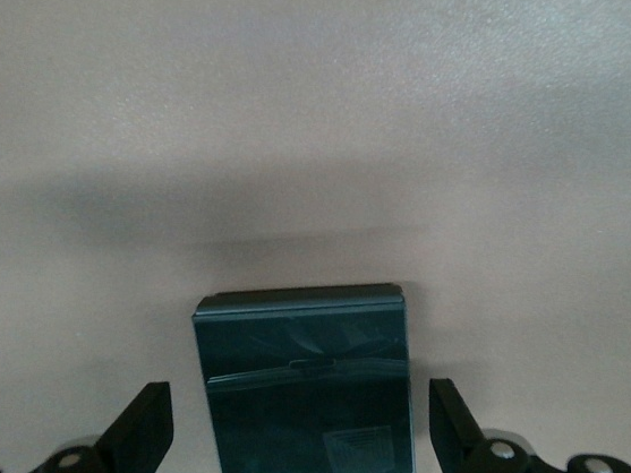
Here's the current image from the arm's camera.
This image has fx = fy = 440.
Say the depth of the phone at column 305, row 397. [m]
0.15 m.

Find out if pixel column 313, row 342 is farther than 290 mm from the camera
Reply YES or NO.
NO.

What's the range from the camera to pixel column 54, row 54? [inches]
6 in.

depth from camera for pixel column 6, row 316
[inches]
7 in.

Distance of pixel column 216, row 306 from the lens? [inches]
6 in.

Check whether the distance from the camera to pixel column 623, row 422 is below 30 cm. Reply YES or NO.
YES.

